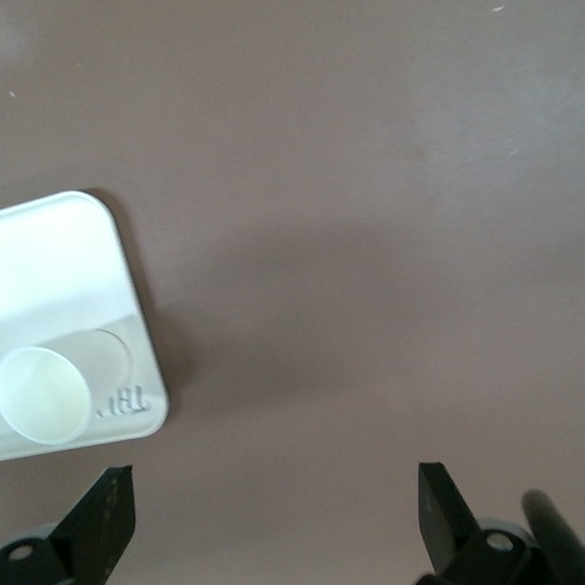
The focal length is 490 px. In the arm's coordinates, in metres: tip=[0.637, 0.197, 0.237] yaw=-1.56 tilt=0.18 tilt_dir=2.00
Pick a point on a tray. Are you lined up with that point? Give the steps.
Tray: pixel (44, 256)
Where the gripper would land: (340, 314)
Error right in the image ≈ -0.254 m
Error up in the image ≈ 0.047 m
Image right, in the arm's axes = (cos(yaw), sin(yaw)) = (cos(-1.56), sin(-1.56)) = (0.011, -1.000)
Image up, in the arm's axes = (-sin(yaw), cos(yaw)) = (1.000, 0.011)
Move = error right × image right + error up × image up = -0.254 × (0.011, -1.000) + 0.047 × (1.000, 0.011) = (0.044, 0.255) m
New position = tip + move = (0.637, 0.197) + (0.044, 0.255) = (0.681, 0.452) m
Length of the move = √(0.044² + 0.255²) = 0.259 m
Lined up (within 0.02 m)? 0.259 ≥ 0.02, so no
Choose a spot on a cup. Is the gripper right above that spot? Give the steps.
Cup: pixel (44, 394)
Where the gripper would land: (340, 314)
Error right in the image ≈ -0.214 m
Error up in the image ≈ -0.048 m
Image right, in the arm's axes = (cos(yaw), sin(yaw)) = (cos(-1.56), sin(-1.56)) = (0.011, -1.000)
Image up, in the arm's axes = (-sin(yaw), cos(yaw)) = (1.000, 0.011)
Move = error right × image right + error up × image up = -0.214 × (0.011, -1.000) + (-0.048) × (1.000, 0.011) = (-0.050, 0.213) m
New position = tip + move = (0.637, 0.197) + (-0.050, 0.213) = (0.587, 0.410) m
Length of the move = √((-0.050)² + 0.213²) = 0.219 m
Lined up (within 0.02 m)? 0.219 ≥ 0.02, so no
